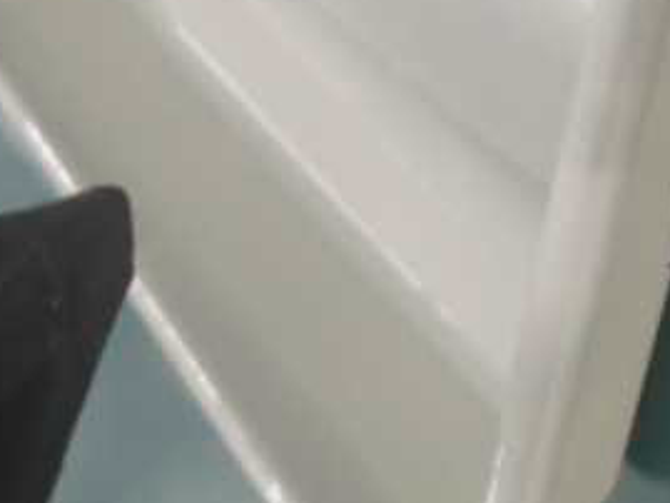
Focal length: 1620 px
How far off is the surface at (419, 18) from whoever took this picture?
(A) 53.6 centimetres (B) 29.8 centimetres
B
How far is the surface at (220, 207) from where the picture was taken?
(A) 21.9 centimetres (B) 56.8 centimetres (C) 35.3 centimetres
C
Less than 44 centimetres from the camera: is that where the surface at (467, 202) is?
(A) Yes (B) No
A
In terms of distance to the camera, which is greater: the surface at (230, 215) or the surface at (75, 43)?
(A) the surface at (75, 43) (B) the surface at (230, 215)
A
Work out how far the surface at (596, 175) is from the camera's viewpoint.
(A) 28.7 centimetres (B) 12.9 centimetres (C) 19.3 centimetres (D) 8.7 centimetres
C
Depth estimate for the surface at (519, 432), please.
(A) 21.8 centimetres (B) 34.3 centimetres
A
